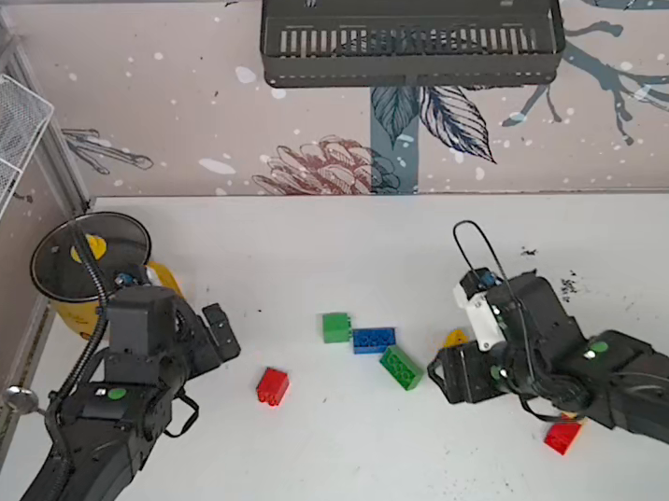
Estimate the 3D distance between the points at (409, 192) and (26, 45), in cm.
67.8
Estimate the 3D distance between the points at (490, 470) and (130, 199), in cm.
80.8
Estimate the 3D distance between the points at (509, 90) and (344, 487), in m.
0.676
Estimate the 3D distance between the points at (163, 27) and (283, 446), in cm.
64.6
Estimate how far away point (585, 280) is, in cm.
111.2
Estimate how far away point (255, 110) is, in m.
1.156
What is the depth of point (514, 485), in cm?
89.3
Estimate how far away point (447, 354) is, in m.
0.775
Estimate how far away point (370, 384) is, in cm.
99.8
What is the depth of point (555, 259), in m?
1.147
